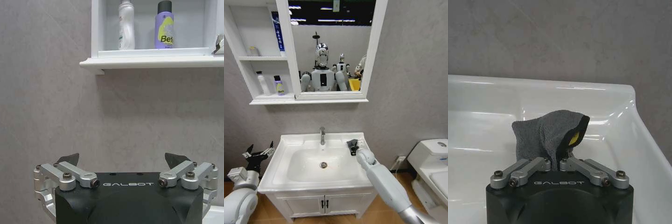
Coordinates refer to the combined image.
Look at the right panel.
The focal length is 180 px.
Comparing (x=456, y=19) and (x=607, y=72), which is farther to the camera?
(x=607, y=72)

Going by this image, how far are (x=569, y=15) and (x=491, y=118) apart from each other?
0.225 meters

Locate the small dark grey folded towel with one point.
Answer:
(546, 133)

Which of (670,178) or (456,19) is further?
(456,19)

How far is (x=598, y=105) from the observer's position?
0.349m

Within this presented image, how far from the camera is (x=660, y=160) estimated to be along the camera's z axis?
0.860ft

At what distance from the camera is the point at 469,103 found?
331 millimetres

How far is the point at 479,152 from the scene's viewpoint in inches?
11.28

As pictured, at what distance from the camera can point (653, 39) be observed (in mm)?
327

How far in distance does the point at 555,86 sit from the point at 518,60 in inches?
3.27

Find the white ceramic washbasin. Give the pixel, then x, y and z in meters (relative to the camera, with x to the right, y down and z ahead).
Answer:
(466, 135), at (-0.164, 0.041, 0.304)

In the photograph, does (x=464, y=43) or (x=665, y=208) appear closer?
(x=665, y=208)

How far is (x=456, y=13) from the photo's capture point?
266 millimetres

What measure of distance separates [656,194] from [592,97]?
0.181m

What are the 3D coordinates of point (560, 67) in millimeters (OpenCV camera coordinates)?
(1, -83, 338)

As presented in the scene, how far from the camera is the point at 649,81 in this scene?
1.240 ft

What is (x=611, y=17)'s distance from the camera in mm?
297

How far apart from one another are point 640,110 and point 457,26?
0.395 m

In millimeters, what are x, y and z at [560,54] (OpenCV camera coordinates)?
(0, -102, 325)
